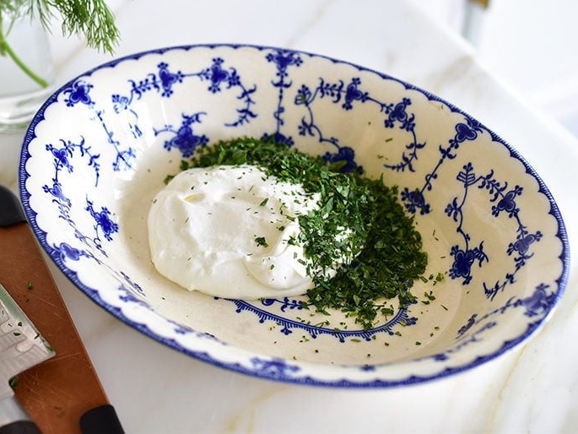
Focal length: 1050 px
With the gripper opened to 4 cm, will the dollop of yogurt at <230, 233> fit between the fingers? Return a boolean. Answer: False
What is the distance between the camera and the chopped parsley at <337, 228>? (in centimeters) Answer: Roughly 47.4 cm
How far is the green stem at <8, 46> located from the dollop of yogurt at <230, 233>? (in centimeters) Answer: Roughly 15.1 cm
